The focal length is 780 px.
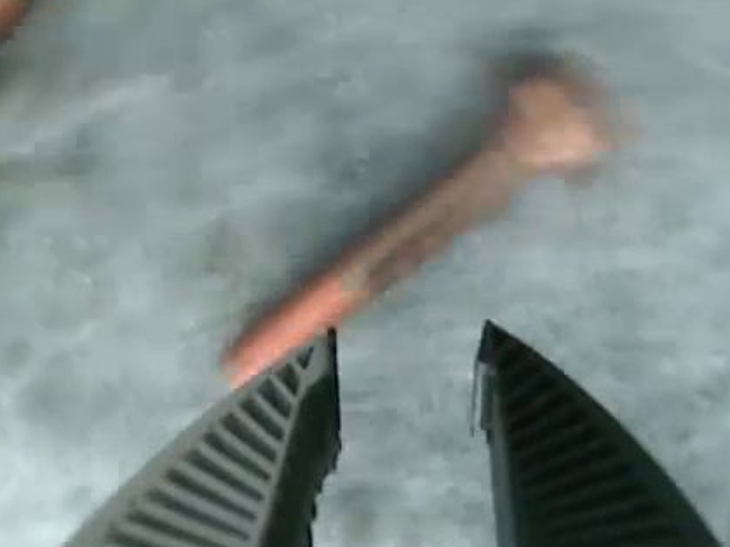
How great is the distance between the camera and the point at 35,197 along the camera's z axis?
137 mm

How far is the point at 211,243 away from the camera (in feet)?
0.449

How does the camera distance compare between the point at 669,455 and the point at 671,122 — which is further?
the point at 669,455

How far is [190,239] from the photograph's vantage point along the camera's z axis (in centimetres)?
13.7

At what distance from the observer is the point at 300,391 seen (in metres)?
0.110

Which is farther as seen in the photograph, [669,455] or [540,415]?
[669,455]

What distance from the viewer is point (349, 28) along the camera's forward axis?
0.395 ft

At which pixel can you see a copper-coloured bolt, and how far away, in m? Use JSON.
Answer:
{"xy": [425, 220], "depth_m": 0.122}

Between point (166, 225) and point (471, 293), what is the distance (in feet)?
0.175

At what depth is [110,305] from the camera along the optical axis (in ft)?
0.472

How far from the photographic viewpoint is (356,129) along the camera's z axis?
0.414 feet

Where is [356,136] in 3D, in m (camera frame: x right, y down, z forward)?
(-0.001, -0.022, 0.127)

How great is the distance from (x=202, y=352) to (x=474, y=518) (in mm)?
62

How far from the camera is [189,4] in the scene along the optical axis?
12.2cm

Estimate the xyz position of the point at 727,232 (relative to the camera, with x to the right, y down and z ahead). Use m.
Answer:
(0.060, -0.007, 0.127)

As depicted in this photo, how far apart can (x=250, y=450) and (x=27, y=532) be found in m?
0.090

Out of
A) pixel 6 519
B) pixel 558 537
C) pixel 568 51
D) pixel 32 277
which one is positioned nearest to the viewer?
pixel 558 537
